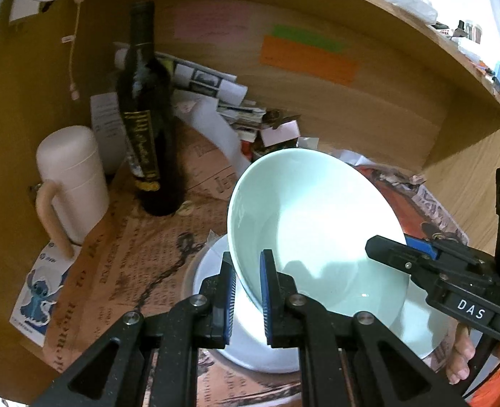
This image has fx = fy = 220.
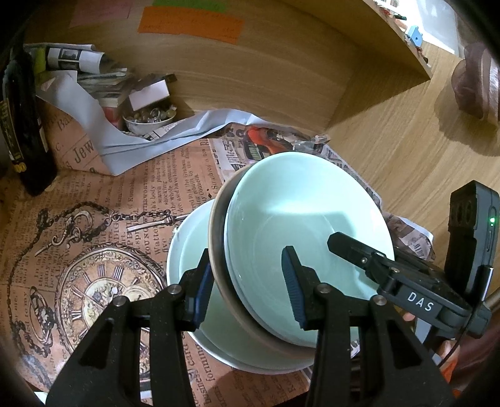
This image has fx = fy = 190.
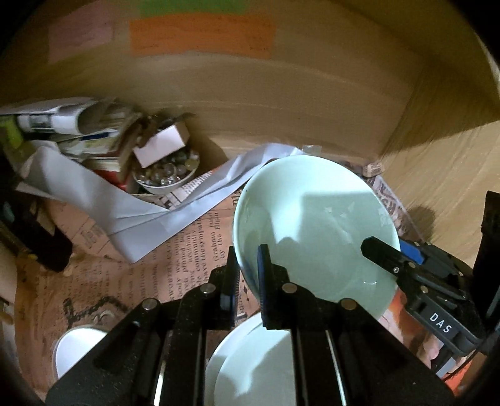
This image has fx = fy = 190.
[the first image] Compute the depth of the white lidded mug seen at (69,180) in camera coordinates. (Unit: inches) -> approximately 6.9 inches
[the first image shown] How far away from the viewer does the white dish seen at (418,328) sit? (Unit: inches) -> approximately 7.6 inches
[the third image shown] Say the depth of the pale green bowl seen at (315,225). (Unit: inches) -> approximately 6.9 inches
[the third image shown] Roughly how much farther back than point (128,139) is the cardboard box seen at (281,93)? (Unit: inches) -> approximately 2.3 inches
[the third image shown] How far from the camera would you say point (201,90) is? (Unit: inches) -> approximately 9.8 inches
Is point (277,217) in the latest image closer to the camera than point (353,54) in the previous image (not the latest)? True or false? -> true
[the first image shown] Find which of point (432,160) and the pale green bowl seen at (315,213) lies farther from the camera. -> point (432,160)
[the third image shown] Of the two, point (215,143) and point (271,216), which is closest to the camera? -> point (271,216)
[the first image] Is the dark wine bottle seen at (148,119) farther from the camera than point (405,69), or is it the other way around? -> point (405,69)
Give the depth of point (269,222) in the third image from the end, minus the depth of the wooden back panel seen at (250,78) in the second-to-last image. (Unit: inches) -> -7.5 inches
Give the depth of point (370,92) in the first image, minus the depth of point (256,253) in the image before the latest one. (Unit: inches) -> 10.0 inches
